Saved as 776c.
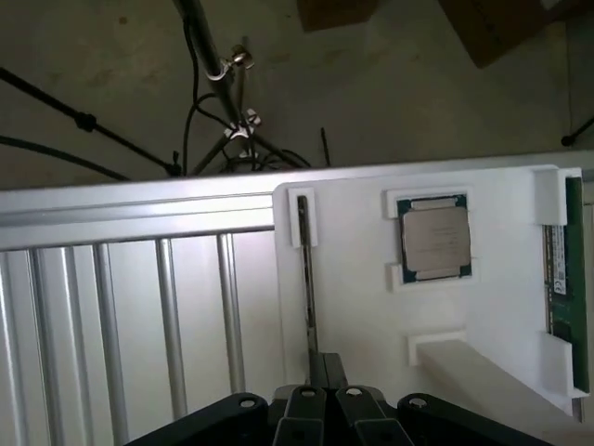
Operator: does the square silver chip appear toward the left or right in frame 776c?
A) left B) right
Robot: B) right
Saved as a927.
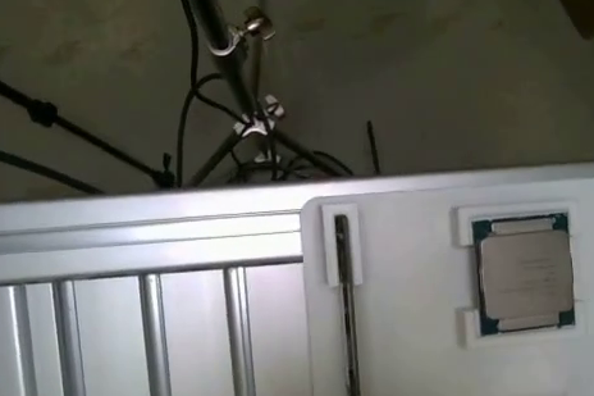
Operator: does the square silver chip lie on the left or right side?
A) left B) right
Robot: B) right
